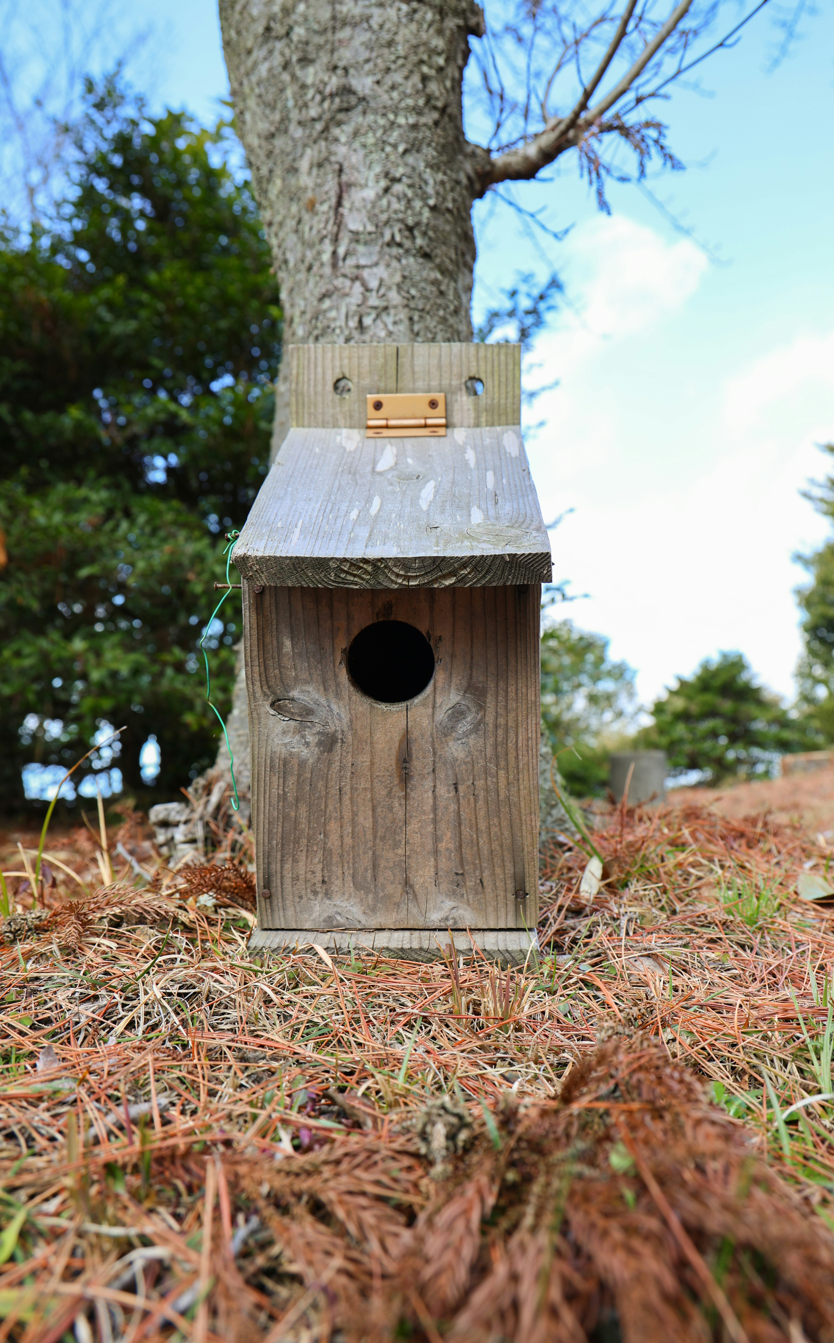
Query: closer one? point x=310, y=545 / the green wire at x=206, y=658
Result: point x=310, y=545
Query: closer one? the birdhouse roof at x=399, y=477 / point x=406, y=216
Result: birdhouse roof at x=399, y=477
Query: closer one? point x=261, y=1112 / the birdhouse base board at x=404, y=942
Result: point x=261, y=1112
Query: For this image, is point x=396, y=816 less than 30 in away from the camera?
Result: Yes
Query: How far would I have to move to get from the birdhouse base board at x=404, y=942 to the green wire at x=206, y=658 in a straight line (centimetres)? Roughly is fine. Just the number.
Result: 19
